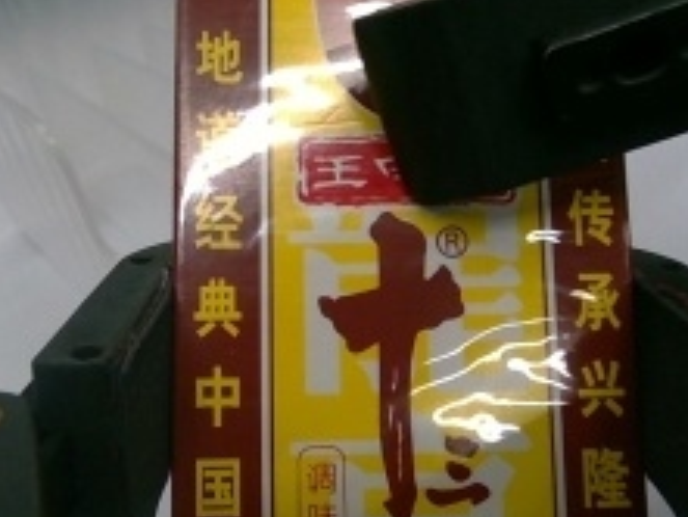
box visible ... YES.
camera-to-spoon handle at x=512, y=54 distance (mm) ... Can't see any spoon handle.
depth to the point at x=393, y=353 (mm) ... 80
